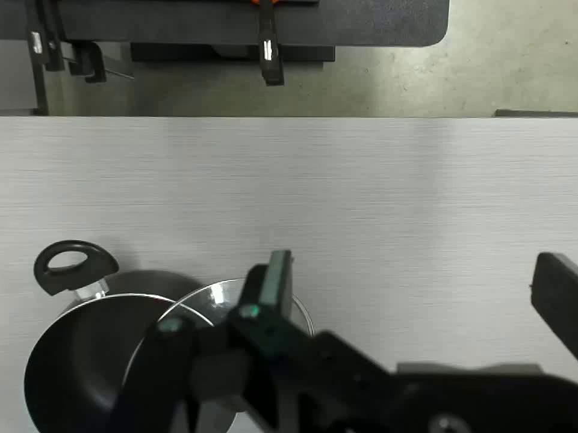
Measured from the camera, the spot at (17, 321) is 615 millimeters away.
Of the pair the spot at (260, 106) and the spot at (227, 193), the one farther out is the spot at (260, 106).
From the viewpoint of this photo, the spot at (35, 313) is 614 millimeters away.
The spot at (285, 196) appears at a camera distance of 583 millimeters.
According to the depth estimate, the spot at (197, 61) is 1361 millimeters from the camera.
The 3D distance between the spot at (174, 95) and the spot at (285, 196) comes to 936 millimeters.
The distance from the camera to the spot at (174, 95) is 1384 millimeters.
